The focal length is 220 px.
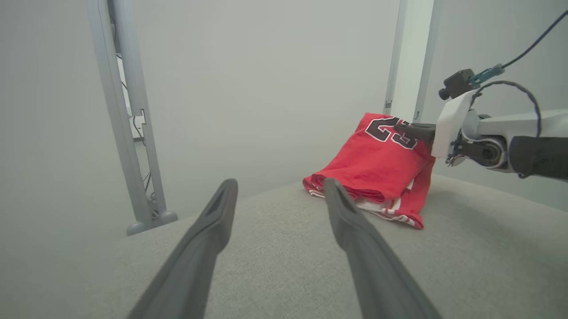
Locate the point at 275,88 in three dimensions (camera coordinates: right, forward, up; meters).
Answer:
(-0.025, 0.647, 0.239)

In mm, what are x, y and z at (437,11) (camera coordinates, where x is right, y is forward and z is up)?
(583, 798, 599)

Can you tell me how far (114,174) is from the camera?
458mm

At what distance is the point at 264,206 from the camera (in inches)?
14.67

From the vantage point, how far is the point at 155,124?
48.7 centimetres

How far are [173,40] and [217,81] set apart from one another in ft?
0.404

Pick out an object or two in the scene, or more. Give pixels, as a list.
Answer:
- folded red jersey (377, 164)

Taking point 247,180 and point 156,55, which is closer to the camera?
point 156,55

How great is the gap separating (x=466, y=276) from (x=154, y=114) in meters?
0.591

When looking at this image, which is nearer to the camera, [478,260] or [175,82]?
[478,260]

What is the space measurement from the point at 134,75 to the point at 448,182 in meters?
0.715

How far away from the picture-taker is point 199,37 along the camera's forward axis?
1.615 feet

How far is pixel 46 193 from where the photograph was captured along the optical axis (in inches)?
15.38

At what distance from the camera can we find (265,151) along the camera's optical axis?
688 mm

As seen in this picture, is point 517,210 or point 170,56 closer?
point 517,210

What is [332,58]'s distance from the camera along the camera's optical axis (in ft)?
2.460

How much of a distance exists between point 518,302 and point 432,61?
3.106 feet

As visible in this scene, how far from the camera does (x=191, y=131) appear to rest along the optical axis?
1.766 ft
